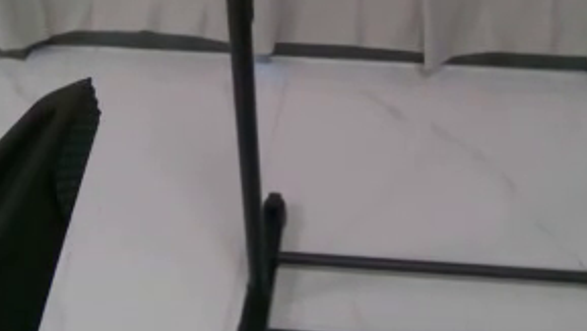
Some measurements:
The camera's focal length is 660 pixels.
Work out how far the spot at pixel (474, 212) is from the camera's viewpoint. Approximately 3.7 feet.
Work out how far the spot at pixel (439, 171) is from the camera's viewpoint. Approximately 4.0 feet.
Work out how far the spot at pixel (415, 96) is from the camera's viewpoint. Approximately 4.6 feet.
